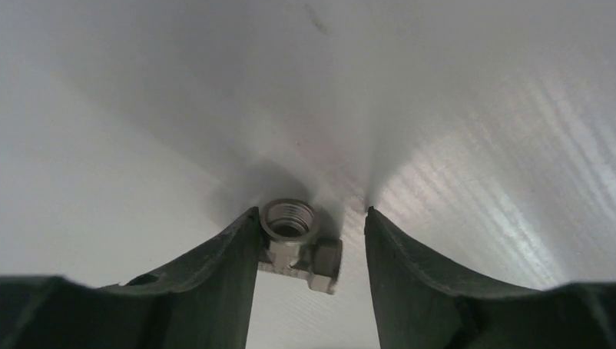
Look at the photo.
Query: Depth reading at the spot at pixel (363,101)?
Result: Roughly 12.3 cm
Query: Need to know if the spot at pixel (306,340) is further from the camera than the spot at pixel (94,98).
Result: Yep
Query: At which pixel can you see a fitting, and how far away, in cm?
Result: (299,248), 14.5 cm
